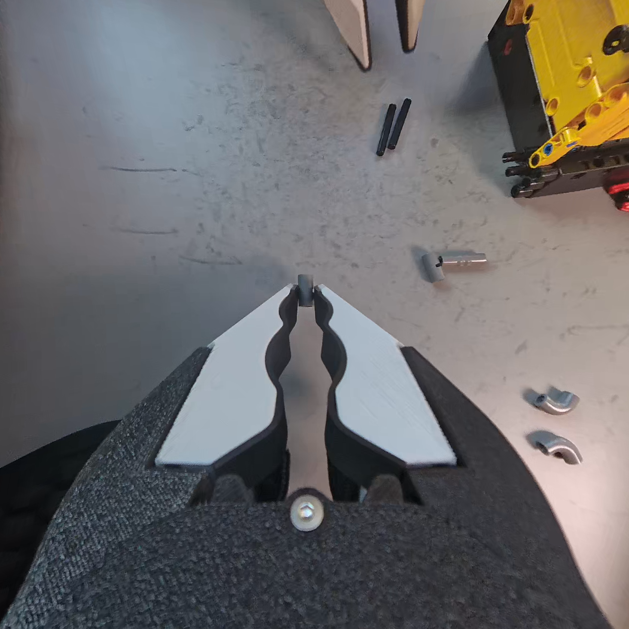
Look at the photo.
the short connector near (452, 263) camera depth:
16.6 centimetres.
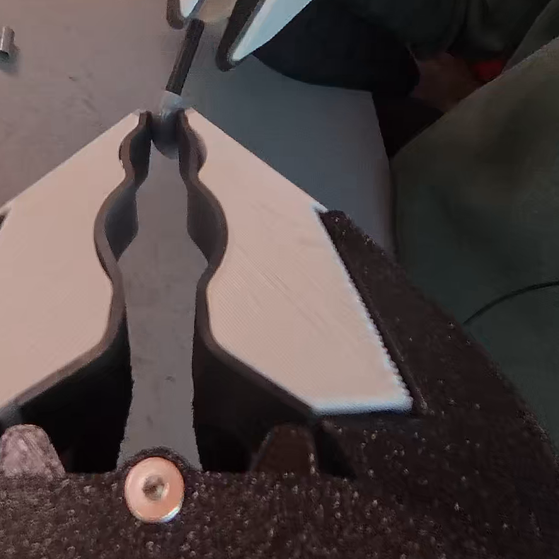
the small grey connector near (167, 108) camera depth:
13.1 centimetres.
